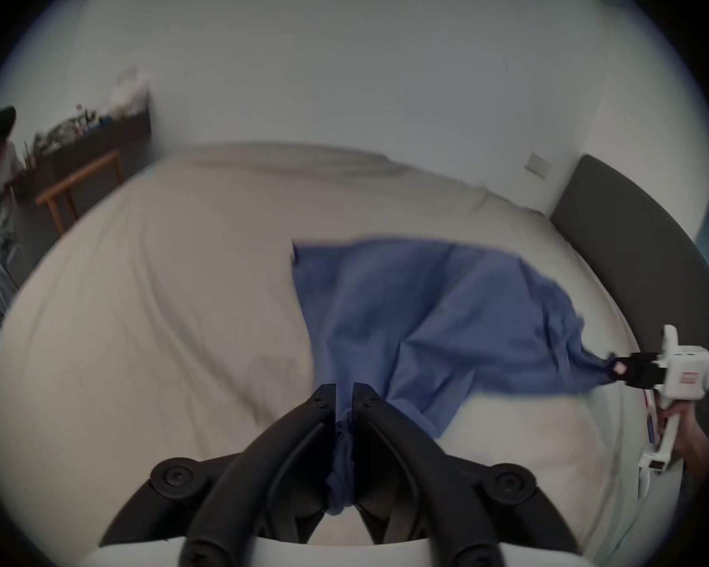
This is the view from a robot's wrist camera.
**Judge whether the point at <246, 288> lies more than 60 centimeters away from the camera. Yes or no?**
no

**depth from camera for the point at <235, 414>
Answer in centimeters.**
It's roughly 16.2 centimeters from the lens.

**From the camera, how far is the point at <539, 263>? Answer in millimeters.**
Estimated at 527 millimeters.

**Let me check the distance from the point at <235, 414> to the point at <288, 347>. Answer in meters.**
My estimate is 0.087 meters.

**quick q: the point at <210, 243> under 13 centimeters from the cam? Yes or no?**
no

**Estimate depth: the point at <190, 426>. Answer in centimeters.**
Looks like 14.0 centimeters.

